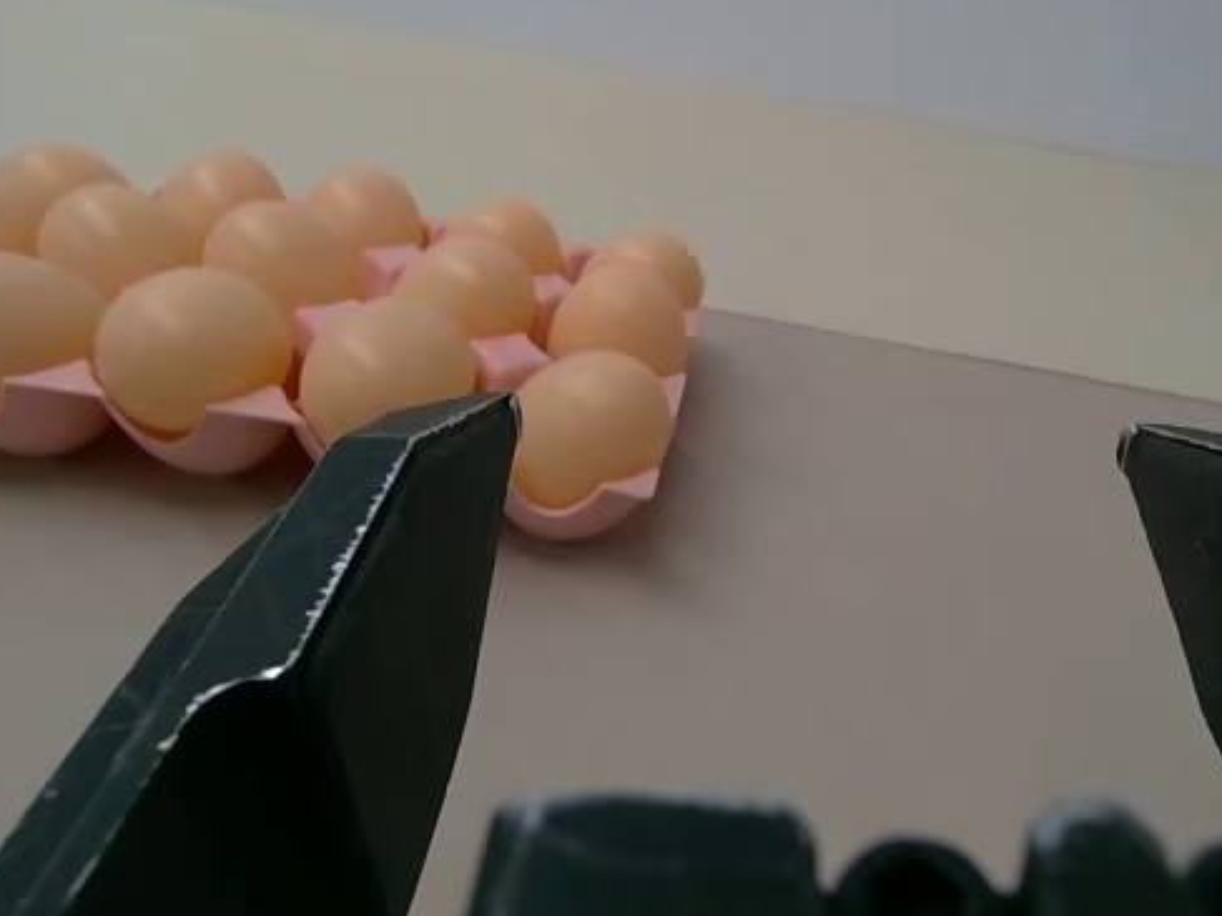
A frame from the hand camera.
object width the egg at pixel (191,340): 4.5 cm
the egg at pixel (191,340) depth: 22.8 cm
